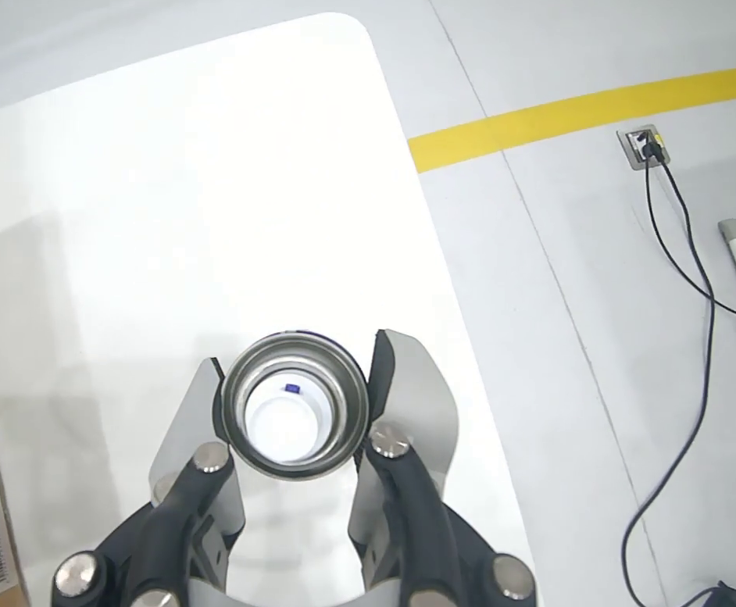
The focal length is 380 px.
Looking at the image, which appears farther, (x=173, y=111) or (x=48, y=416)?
(x=173, y=111)

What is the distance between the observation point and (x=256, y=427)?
0.097m

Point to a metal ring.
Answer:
[295,346]

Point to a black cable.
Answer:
(691, 243)

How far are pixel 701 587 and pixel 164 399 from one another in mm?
1211

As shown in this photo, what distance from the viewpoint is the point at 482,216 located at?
99.0 cm

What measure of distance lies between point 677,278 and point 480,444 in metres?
1.043

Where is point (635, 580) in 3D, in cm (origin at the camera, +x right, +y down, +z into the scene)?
(58.7, 60.2, 80.7)

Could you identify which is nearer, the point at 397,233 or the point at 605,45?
the point at 397,233

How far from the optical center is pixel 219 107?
27.6 cm

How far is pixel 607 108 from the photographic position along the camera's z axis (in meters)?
1.128

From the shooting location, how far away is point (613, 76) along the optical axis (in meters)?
1.164

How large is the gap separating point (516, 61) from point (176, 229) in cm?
120.4

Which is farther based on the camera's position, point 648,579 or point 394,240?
point 648,579

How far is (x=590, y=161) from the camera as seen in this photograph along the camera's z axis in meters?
1.072

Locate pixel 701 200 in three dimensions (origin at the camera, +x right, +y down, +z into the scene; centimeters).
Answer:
(87.4, -26.9, 109.3)

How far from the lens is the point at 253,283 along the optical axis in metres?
0.249

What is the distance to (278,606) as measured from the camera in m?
0.207

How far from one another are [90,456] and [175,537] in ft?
0.719
